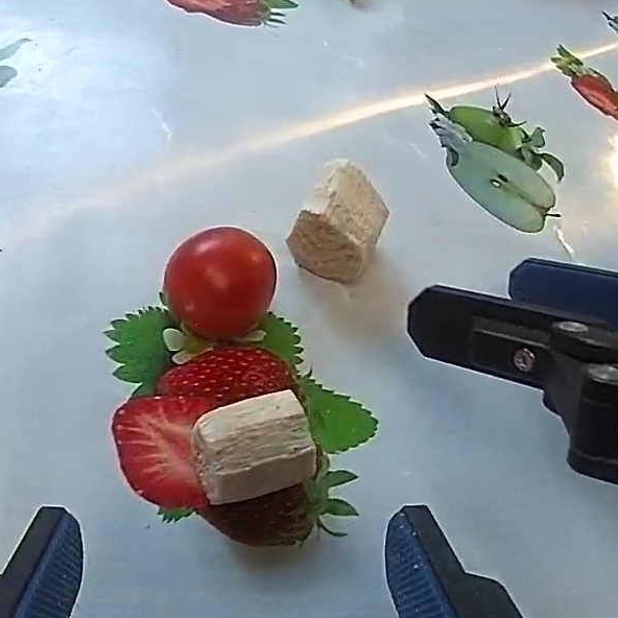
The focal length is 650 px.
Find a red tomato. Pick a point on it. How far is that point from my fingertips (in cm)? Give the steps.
Where the fingertips would meet: at (230, 520), depth ≈ 13.1 cm
Red tomato: at (220, 274), depth ≈ 17.5 cm
Ahead = object depth - fingertip depth = 17.5 - 13.1 = 4.4 cm
Right of the fingertips ≈ -0.3 cm
Down from the fingertips ≈ -5.6 cm
Straight-line distance = √(ahead² + right² + down²) = √(4.4² + (-0.3)² + (-5.6)²) = 7.1 cm
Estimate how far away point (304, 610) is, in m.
0.15
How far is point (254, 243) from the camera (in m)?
0.18
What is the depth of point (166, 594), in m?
0.15
